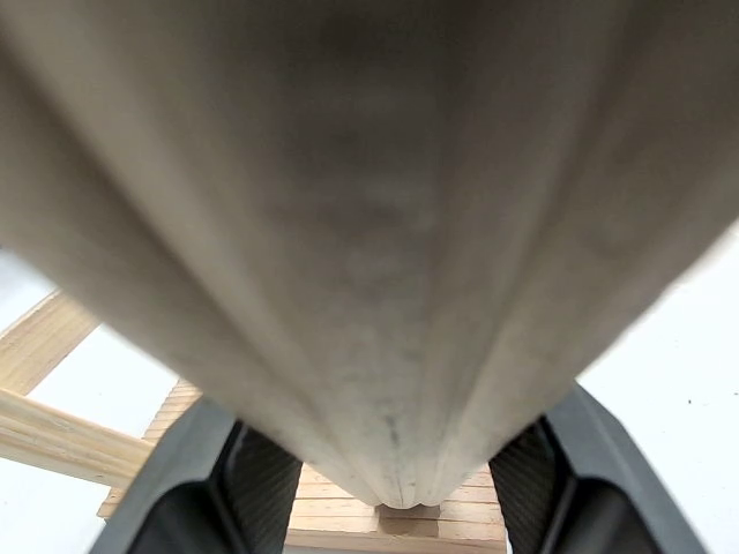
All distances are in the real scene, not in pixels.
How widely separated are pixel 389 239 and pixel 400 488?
2.78 inches

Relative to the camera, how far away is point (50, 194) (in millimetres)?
35

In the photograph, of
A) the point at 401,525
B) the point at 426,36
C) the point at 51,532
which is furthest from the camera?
the point at 51,532

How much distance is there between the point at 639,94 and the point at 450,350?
0.033 metres

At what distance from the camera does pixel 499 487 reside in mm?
74

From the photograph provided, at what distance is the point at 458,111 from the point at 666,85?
0.019 meters

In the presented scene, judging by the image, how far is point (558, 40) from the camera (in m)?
0.030

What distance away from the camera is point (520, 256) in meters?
0.040

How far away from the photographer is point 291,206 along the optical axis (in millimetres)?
35

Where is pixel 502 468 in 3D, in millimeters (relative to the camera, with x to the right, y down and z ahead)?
(25, 35, 72)

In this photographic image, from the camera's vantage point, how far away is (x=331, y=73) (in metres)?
0.031

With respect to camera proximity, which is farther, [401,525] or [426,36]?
[401,525]

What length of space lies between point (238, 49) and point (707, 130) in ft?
0.145

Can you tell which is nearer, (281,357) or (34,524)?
(281,357)

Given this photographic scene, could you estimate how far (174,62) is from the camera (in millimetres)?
31

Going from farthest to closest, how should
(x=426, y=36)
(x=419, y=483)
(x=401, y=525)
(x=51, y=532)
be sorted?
(x=51, y=532) → (x=401, y=525) → (x=419, y=483) → (x=426, y=36)

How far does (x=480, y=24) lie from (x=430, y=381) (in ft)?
0.137

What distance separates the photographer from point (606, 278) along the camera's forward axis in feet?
0.137

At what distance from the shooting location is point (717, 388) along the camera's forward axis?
197mm

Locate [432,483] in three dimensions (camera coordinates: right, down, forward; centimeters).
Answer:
(1.2, 4.3, 8.2)

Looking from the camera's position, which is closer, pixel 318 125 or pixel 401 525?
pixel 318 125

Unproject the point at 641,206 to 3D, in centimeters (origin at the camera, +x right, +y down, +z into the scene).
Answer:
(2.7, -1.0, 3.6)

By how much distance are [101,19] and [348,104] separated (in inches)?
0.93
